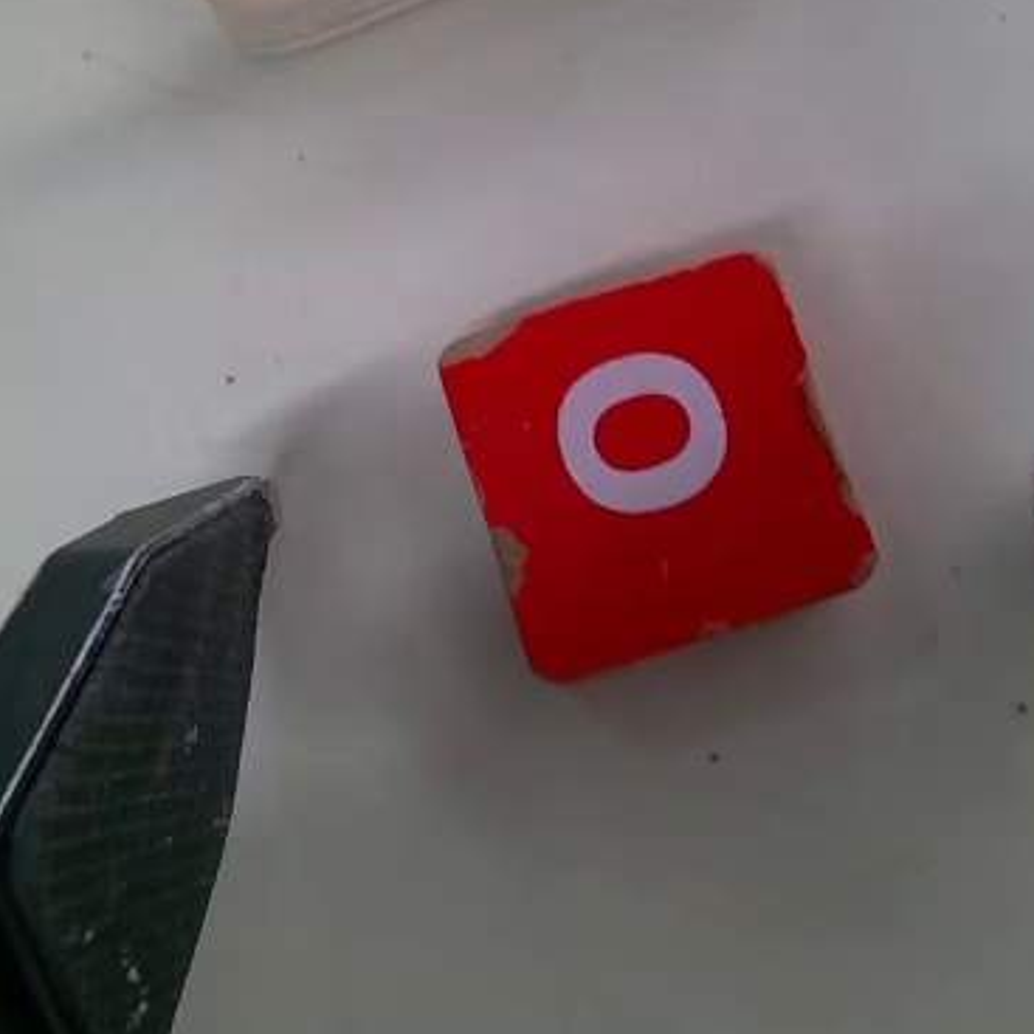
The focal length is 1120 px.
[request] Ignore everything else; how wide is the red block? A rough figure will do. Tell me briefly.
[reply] Something like 31 millimeters.
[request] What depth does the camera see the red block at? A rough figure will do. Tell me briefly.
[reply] 100 millimeters from the camera.
